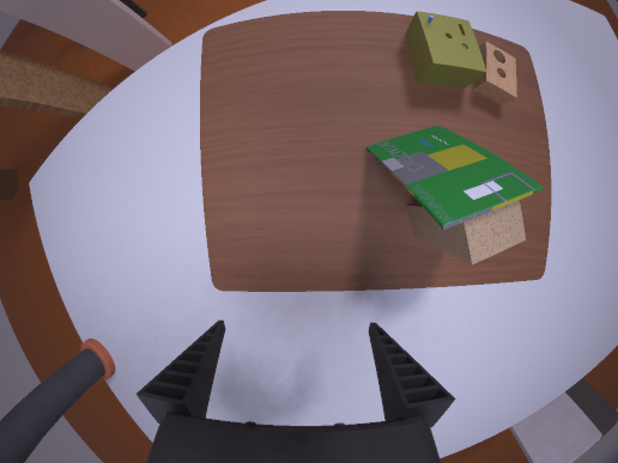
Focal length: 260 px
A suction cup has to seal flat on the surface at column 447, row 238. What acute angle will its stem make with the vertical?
90°.
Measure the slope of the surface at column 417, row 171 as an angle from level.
61°.
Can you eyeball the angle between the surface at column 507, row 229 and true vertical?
90°.
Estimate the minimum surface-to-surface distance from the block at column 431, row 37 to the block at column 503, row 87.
0.5 in.
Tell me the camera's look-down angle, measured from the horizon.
82°.
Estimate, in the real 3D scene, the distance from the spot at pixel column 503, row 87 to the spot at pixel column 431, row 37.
4.3 in.
